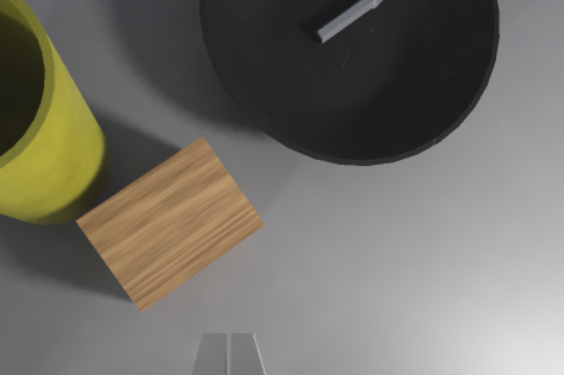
The left-right offset of the bowl at pixel (365, 67) with respect to the end effector is 7.9cm right.
Along the gripper's pointing direction, the block at pixel (170, 224) lies ahead of the fingertips by 9.7cm.
The arm brings its fingertips to the hex key by translating the gripper 6.9cm right, 10.0cm up and 18.3cm forward.
For the TCP to aim directly at the block at pixel (170, 224), the required in-plane correction is 2.7cm left and 0.2cm up.
Counting only the direction the gripper points, the bowl at pixel (365, 67) is ahead of the jaw tips by 17.9cm.
